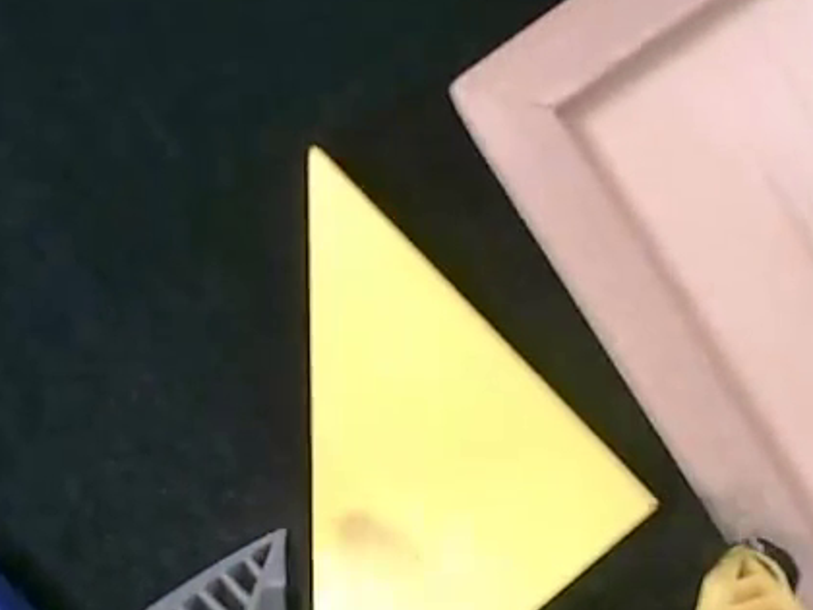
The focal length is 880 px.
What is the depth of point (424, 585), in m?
0.129
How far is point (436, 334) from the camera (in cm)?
12.2
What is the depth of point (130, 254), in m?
0.133
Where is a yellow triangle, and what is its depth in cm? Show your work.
Pixel: (467, 494)
Edges: (315, 468), (623, 465)
Apparent span = √((623 - 315)² + (468 - 465)²) = 308 px
Actual span ≈ 4.4 cm
Depth = focal length × actual span / apparent span = 880 × 4.4 / 308 = 12.6 cm
